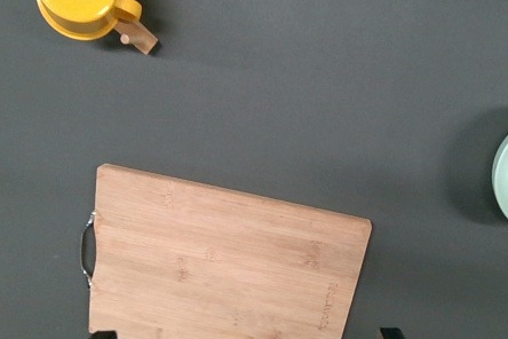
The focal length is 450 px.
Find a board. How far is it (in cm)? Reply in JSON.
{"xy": [212, 274], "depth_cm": 55.0}
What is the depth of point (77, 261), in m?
0.580
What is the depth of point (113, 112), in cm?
51.6
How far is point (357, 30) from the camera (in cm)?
46.3
